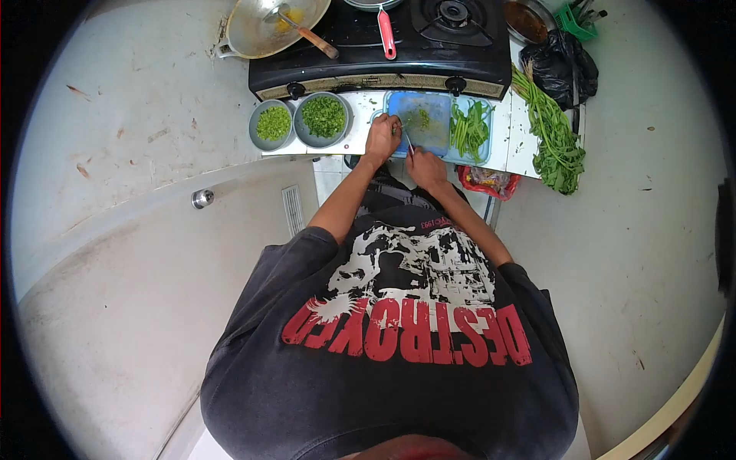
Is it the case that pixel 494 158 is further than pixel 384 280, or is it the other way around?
pixel 494 158

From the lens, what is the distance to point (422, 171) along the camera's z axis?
0.536m

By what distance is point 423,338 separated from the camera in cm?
21.7

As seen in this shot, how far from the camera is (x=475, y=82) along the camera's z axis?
1.481 ft

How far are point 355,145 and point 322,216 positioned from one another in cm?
33.7

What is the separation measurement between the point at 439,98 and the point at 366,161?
0.927 ft

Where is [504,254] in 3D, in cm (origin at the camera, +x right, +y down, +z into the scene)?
(24.3, 2.9, 38.8)

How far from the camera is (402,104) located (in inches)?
21.81

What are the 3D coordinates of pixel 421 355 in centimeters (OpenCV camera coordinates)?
(4.4, 10.9, 19.8)

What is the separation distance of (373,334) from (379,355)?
0.027 m

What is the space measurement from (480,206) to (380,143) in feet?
3.808

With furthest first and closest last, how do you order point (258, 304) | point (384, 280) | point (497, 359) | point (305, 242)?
point (305, 242) → point (384, 280) → point (258, 304) → point (497, 359)

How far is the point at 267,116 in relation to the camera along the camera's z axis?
60.0 cm

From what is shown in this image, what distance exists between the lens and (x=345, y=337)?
21.5 cm

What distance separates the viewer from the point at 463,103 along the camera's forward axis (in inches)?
21.42

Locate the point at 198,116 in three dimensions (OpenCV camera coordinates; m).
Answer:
(-0.419, -0.294, 0.390)

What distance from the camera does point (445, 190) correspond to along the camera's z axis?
0.510m

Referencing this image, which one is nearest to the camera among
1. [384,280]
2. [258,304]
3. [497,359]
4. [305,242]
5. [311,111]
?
[497,359]

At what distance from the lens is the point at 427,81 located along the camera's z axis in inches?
19.03

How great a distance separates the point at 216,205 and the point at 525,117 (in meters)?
1.054

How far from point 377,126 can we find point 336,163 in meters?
1.010

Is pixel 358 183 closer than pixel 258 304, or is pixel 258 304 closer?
pixel 258 304

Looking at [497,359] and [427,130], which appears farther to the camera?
[427,130]
